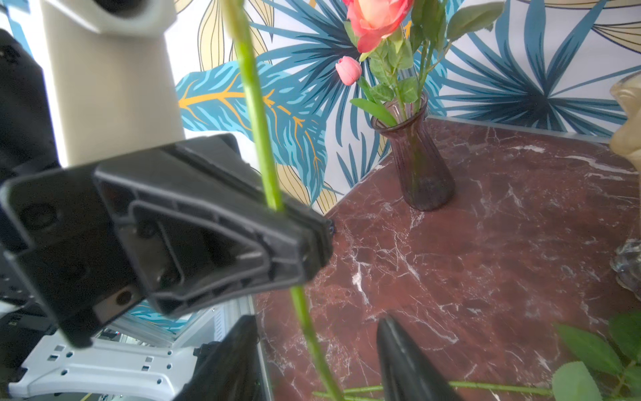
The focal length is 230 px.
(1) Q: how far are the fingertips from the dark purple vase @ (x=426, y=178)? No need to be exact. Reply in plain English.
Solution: Measured at the fingertips, my distance to the dark purple vase is 42 centimeters.
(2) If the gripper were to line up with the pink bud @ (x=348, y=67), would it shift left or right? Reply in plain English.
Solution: Relative to the gripper, the pink bud @ (x=348, y=67) is on the right.
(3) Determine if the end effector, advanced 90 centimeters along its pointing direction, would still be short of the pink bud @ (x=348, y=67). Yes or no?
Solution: No.
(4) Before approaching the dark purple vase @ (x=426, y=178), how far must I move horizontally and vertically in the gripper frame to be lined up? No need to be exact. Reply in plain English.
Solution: To line the gripper up with the dark purple vase @ (x=426, y=178) in its own frame, it should move 22 centimeters right and 8 centimeters down.
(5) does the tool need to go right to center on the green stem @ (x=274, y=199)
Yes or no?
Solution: No.
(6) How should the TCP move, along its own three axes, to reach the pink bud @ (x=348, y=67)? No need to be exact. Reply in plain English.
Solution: Measured from the fingertips in the gripper's frame, the pink bud @ (x=348, y=67) lies 5 centimeters right, 10 centimeters up and 37 centimeters forward.
